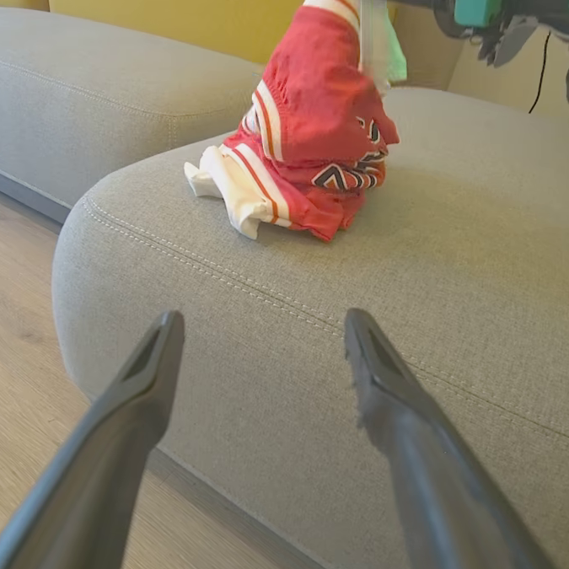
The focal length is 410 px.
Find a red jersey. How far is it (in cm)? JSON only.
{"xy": [313, 142], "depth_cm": 30.2}
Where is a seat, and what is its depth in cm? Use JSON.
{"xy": [455, 277], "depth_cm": 31.4}
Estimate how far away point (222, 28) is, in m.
1.056
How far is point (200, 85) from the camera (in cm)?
71.8
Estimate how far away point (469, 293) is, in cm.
30.3
